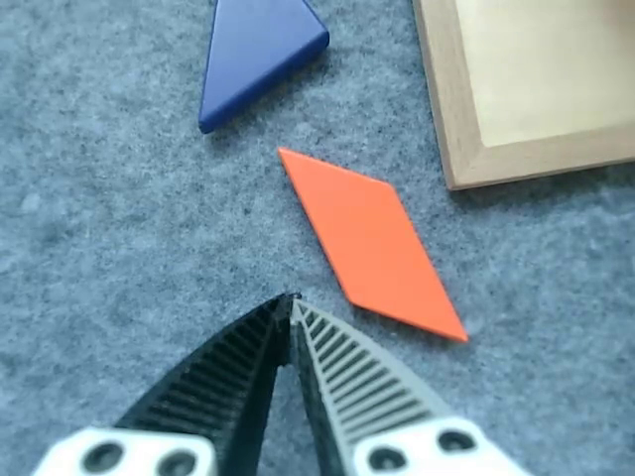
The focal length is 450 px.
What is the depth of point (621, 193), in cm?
12.9
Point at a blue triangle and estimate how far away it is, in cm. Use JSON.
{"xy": [259, 51], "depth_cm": 12.7}
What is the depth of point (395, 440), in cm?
7.3
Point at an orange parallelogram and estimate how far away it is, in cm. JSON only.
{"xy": [377, 243], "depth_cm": 12.2}
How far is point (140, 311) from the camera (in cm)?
13.4
